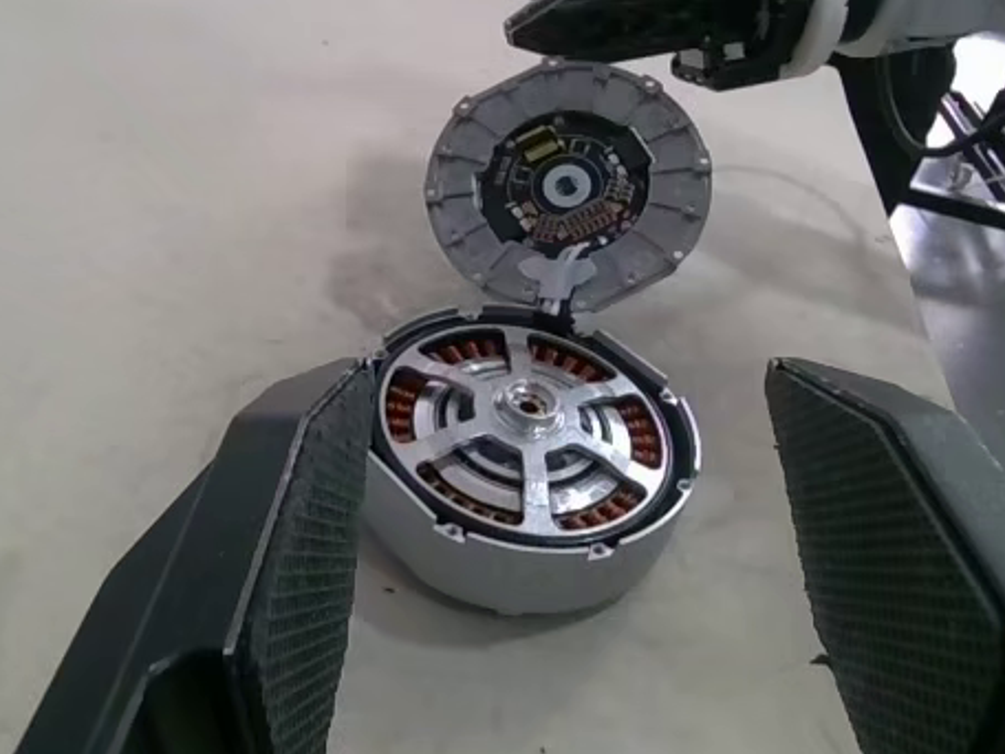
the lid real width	83 millimeters
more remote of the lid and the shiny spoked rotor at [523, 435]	the lid
